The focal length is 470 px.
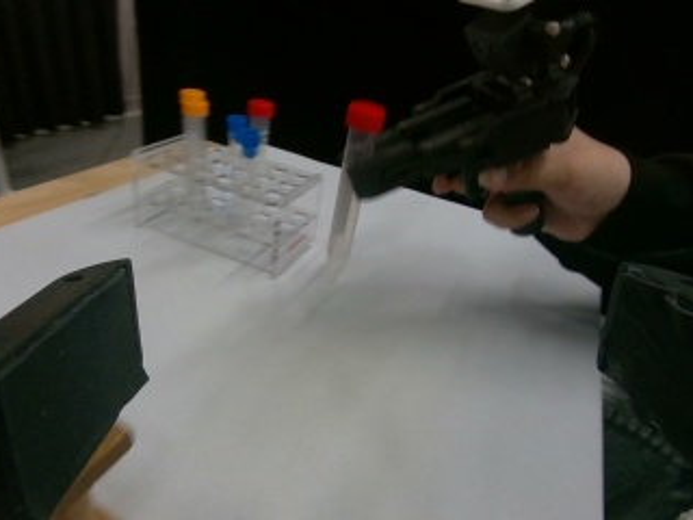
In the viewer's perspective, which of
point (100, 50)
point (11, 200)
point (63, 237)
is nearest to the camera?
point (63, 237)

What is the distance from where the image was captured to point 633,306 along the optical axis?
8.2 centimetres

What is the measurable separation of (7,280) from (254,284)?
188 mm

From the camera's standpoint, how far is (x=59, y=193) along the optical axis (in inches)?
20.22

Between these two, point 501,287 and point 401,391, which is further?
point 501,287

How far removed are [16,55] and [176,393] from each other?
2.35 m

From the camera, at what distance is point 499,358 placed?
1.194 ft

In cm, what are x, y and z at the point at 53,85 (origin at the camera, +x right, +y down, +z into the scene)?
(-139.2, -82.7, 215.3)

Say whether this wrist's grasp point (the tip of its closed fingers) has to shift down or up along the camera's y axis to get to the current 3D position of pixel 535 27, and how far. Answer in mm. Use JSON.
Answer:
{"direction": "up", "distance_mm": 130}

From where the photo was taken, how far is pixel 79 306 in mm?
67

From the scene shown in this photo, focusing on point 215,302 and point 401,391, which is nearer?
point 401,391

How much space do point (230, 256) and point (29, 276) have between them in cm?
15.8

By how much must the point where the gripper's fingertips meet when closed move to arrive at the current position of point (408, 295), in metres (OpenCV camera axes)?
(0.049, 0.024, 0.302)

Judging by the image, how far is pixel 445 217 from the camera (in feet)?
1.88

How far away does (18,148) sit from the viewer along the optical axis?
6.665 ft

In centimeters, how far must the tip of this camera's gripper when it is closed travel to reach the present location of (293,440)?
18.7

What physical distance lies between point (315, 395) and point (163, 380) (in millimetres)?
96

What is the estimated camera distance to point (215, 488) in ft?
0.78

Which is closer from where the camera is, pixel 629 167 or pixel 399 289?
pixel 629 167

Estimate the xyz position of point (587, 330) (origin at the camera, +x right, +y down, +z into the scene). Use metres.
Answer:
(0.209, 0.061, 0.416)

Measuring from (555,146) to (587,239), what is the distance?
83 mm

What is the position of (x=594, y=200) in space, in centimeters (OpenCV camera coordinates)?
(16.0, -3.9, 31.1)

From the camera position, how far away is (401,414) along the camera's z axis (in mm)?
301

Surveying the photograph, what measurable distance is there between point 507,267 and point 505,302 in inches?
2.64

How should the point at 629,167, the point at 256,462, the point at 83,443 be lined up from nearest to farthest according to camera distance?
the point at 83,443
the point at 256,462
the point at 629,167

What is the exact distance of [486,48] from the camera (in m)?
0.28

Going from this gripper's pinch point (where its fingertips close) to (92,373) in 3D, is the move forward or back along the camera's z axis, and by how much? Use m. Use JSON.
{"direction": "back", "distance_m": 0.044}
